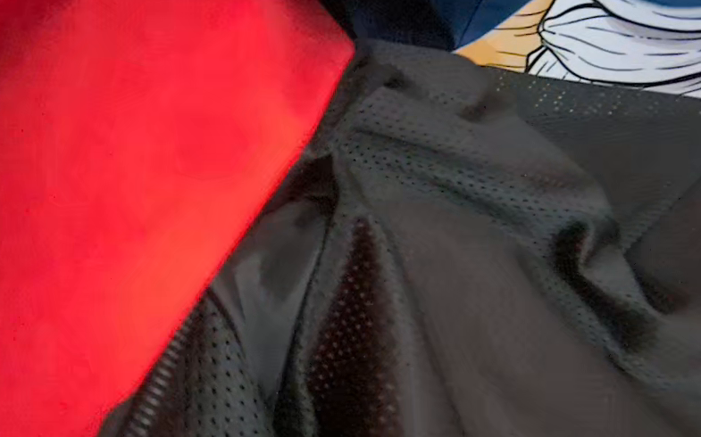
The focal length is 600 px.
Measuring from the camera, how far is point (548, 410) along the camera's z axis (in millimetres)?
165

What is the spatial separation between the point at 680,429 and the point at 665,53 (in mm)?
303

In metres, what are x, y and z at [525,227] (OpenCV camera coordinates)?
(0.051, 0.003, 0.196)

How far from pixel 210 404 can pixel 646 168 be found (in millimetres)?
196

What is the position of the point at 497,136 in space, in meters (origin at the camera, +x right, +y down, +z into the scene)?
(0.044, -0.024, 0.205)

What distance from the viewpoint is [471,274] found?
16.7cm

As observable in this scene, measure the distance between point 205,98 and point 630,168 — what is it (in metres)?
0.185

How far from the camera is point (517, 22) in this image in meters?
0.471

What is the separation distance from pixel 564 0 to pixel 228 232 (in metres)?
0.408

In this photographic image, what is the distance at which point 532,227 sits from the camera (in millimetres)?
196

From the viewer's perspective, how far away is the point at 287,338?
13.2cm

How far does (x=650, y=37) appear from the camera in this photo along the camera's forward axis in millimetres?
438

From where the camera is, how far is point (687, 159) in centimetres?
26.7

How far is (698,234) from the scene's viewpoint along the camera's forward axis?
24.2 centimetres

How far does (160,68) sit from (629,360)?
0.539 feet

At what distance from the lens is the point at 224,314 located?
11.9cm

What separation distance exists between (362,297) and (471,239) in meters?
0.047

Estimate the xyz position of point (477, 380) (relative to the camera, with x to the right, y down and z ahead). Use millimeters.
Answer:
(29, 38, 154)
